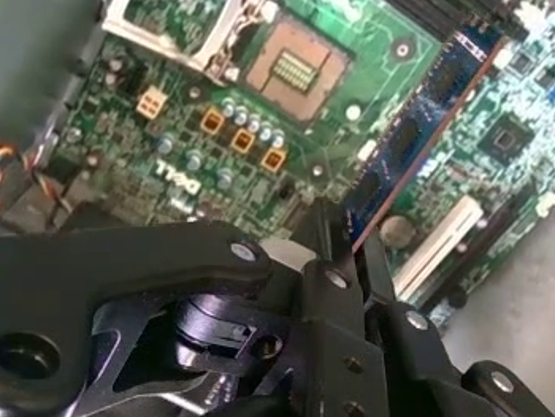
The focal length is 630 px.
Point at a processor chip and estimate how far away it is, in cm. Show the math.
Position in the image: (298, 67)
Opposite edges: (273, 103), (319, 35)
Size in pixels = √((319 − 273)² + (103 − 35)²) = 82 px
True size ≈ 4.0 cm
Distance from the camera = focal length × true size ÷ size in pixels = 630 × 4.0 ÷ 82 = 30.7 cm
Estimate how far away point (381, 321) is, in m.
0.126
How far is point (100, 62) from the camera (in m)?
0.313
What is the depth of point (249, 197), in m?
0.348
